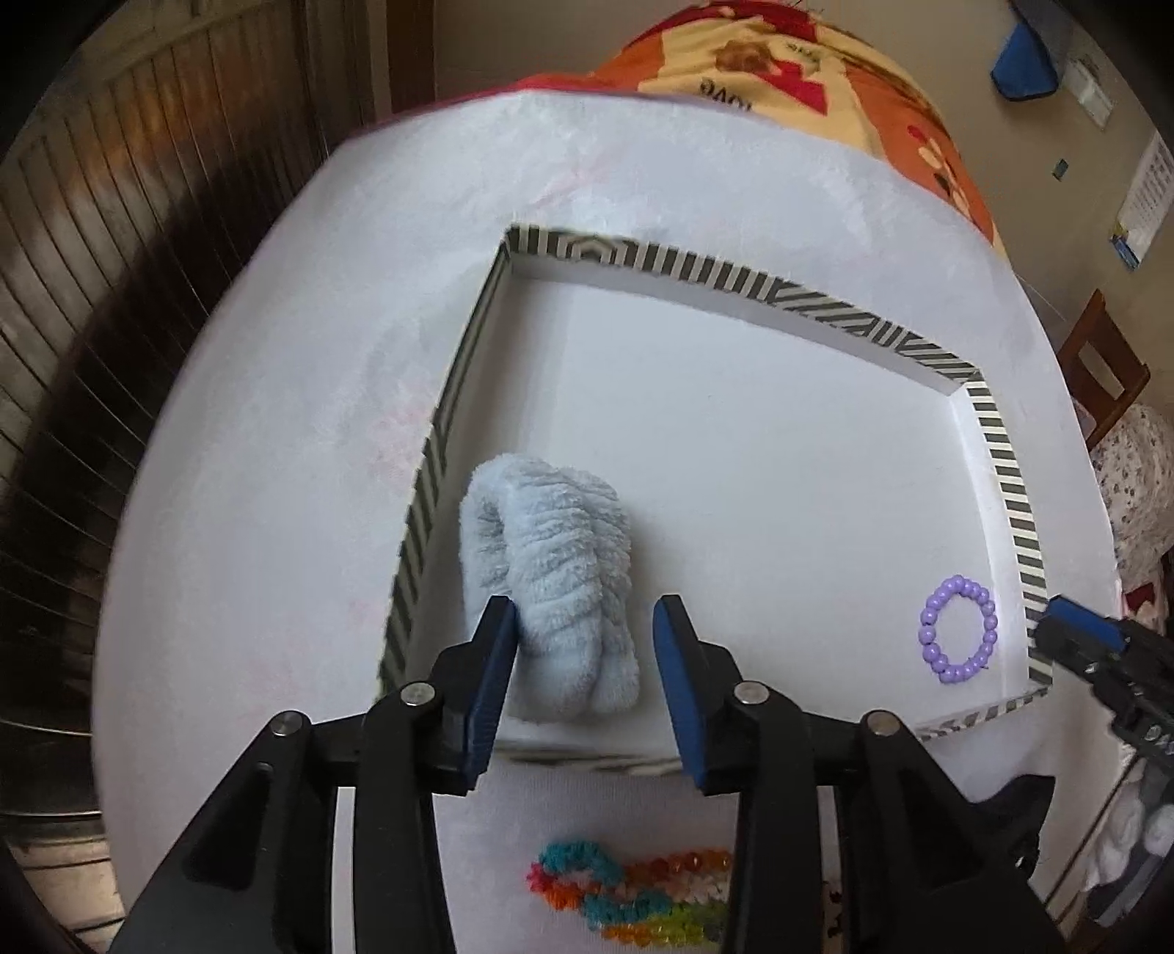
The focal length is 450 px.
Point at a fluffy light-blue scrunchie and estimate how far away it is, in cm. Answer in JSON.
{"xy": [557, 573], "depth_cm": 11.8}
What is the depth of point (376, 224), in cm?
22.9
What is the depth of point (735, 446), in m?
0.198
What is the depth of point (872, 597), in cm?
17.7
